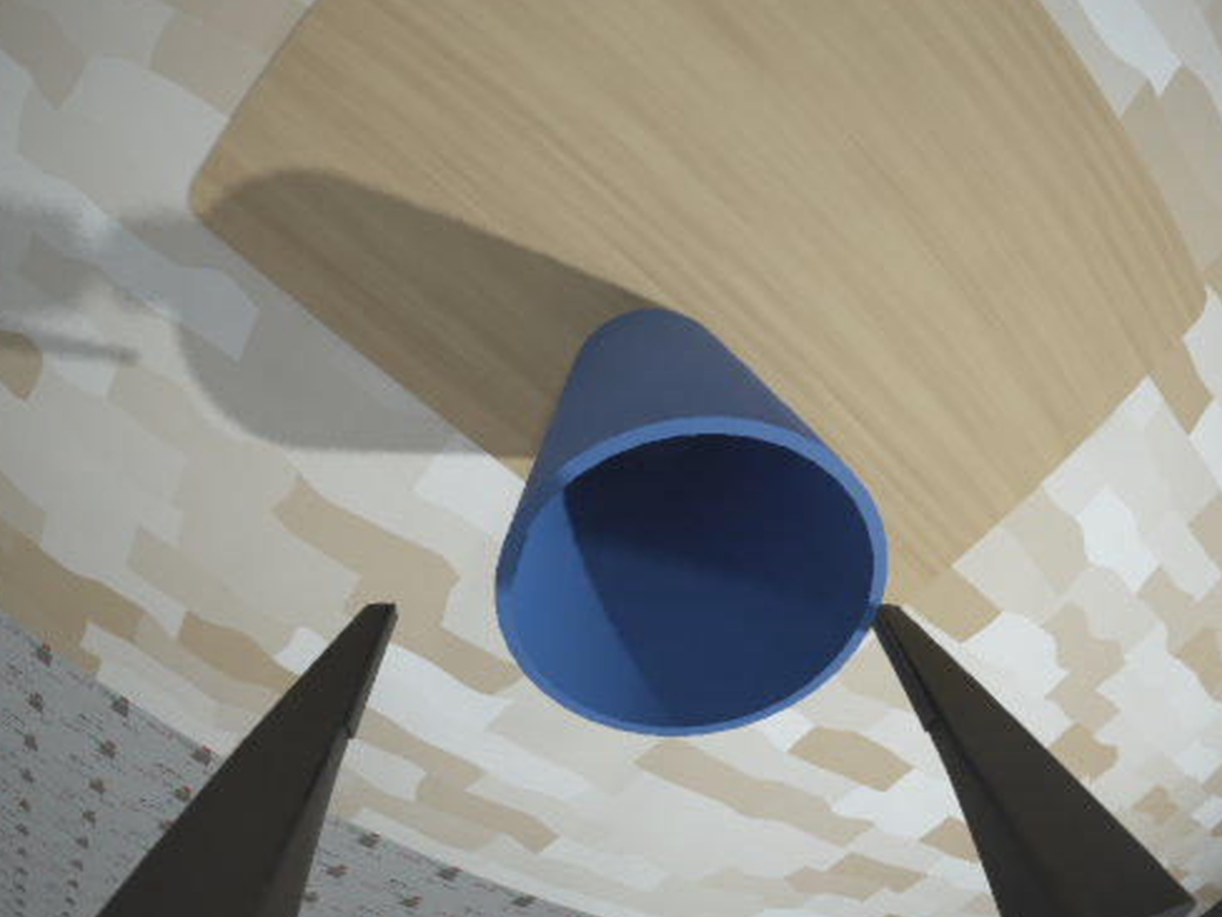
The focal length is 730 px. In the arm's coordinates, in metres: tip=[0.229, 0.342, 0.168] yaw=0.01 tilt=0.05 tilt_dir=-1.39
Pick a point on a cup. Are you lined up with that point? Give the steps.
Cup: pixel (684, 542)
Going straight down, the gripper lands at: (619, 415)
Gap right in the picture ≈ 0.018 m
Gap up in the picture ≈ -0.019 m
Picture right, in the arm's axes = (cos(yaw), sin(yaw)) = (cos(0.01), sin(0.01)) = (1.000, 0.010)
Picture up, in the arm's axes = (-sin(yaw), cos(yaw)) = (-0.010, 1.000)
Move = gap right × picture right + gap up × picture up = 0.018 × (1.000, 0.010) + (-0.019) × (-0.010, 1.000) = (0.018, -0.019) m
New position = tip + move = (0.229, 0.342) + (0.018, -0.019) = (0.247, 0.323) m
Distance to move = √(0.018² + (-0.019)²) = 0.026 m
Lined up (within 0.02 m)? 0.026 ≥ 0.02, so no
